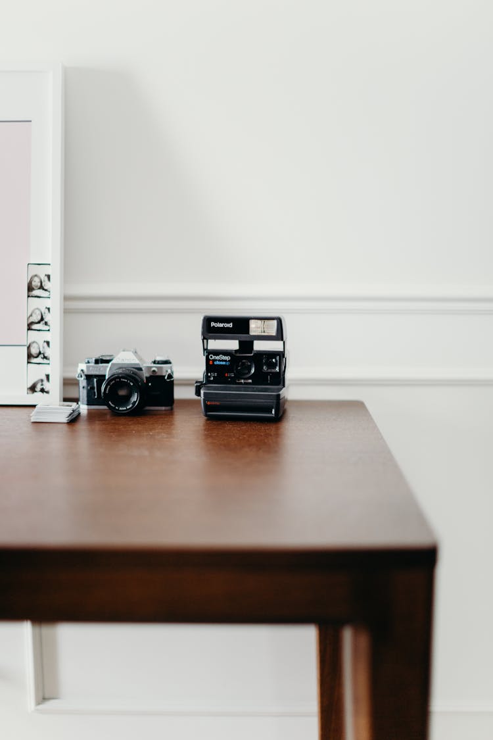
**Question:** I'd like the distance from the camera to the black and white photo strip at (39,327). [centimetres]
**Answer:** That's 142.0 centimetres.

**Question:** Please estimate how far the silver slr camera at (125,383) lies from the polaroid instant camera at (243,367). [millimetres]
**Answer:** About 170 millimetres, straight-line.

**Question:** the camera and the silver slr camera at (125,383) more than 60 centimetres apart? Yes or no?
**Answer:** Yes

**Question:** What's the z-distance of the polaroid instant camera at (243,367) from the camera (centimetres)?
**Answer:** Roughly 128.1 centimetres from the viewpoint.

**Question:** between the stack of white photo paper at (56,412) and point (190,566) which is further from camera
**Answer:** Probably the stack of white photo paper at (56,412).

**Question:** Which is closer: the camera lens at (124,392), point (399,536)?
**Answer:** Point (399,536) is closest.

